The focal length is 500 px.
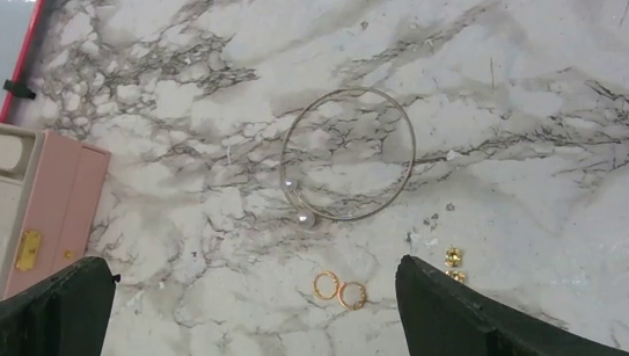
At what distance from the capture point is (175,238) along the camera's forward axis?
0.458 metres

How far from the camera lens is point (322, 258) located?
0.390 m

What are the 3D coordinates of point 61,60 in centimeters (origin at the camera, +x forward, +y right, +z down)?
(59.6, -31.0, -14.4)

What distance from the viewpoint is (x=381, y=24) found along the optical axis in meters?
0.412

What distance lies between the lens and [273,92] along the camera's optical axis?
0.445 m

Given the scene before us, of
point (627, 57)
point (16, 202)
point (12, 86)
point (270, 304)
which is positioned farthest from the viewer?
point (12, 86)

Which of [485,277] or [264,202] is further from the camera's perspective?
[264,202]

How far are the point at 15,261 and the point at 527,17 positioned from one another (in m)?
0.466

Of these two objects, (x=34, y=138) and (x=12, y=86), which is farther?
(x=12, y=86)

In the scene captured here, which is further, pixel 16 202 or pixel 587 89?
pixel 16 202

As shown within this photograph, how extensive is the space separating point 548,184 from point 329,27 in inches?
8.47

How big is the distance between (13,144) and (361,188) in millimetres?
337

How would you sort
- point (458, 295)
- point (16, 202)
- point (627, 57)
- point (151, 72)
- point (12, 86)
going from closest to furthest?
point (458, 295) → point (627, 57) → point (16, 202) → point (151, 72) → point (12, 86)

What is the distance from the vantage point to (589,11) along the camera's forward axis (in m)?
0.348

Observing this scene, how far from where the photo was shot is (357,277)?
374mm

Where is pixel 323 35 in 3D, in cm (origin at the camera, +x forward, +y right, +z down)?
(43.5, 0.7, -12.0)

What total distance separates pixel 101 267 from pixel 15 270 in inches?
14.84

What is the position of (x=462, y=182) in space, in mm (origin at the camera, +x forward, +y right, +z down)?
(357, 101, 4)

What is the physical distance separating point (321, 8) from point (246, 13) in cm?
8.0

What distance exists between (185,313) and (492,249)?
260 millimetres

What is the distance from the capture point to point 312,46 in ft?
1.434

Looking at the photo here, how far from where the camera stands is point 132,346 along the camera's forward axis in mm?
452

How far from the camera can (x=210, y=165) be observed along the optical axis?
45.7 cm
